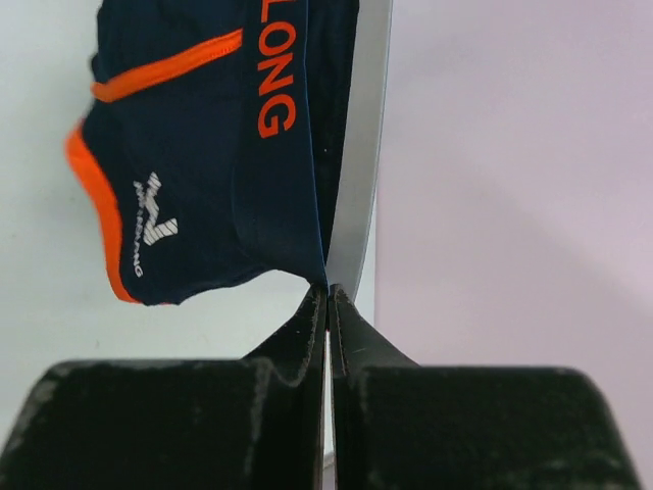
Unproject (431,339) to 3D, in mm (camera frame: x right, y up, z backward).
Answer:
(195, -188, -769)

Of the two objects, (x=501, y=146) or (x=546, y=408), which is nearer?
(x=546, y=408)

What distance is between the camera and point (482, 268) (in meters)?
0.70

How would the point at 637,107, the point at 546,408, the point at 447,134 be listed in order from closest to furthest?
the point at 546,408, the point at 637,107, the point at 447,134

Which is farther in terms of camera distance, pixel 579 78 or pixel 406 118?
pixel 406 118

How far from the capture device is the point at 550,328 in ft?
2.06

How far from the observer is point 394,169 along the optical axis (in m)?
0.83

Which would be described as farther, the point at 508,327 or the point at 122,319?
the point at 508,327

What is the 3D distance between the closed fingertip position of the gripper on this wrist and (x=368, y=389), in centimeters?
11.3

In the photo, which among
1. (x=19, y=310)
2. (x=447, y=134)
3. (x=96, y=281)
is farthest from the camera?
(x=447, y=134)

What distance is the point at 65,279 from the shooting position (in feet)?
1.40

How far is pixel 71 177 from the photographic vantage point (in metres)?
0.43

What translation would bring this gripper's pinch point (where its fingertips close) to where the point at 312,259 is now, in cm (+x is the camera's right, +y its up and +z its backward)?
(-0.5, 1.0, 0.1)

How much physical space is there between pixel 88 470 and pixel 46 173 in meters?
0.48

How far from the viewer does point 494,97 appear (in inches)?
27.30

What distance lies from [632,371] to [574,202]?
0.25 m

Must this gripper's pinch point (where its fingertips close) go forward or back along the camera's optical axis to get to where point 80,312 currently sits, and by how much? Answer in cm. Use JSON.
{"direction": "forward", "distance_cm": 28.6}

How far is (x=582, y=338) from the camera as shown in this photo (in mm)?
596

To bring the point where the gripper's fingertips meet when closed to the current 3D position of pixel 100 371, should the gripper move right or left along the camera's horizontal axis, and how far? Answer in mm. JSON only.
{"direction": "left", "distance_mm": 19}

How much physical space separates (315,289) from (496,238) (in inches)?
24.52

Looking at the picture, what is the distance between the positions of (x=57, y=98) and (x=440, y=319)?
667mm

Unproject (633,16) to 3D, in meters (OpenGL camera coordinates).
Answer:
(0.427, 0.314, -0.562)

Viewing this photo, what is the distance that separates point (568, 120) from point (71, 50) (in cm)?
67.2

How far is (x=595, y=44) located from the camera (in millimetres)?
591

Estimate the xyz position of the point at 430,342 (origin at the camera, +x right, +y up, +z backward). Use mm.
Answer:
(193, -195, -770)

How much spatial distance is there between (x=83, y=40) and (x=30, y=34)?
0.05 metres

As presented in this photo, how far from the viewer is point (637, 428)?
550 mm
